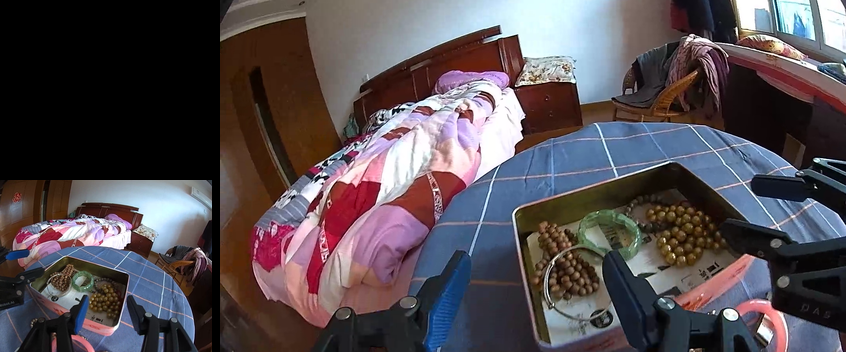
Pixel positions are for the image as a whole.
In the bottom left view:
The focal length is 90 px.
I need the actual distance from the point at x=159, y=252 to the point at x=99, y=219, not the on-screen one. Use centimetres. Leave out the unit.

166.4

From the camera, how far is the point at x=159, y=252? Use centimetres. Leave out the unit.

207.9

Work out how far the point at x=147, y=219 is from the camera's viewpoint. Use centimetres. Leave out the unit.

188.3

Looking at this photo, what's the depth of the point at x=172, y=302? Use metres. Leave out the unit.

0.206

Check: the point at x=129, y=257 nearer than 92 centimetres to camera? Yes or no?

yes

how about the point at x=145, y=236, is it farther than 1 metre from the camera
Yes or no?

yes

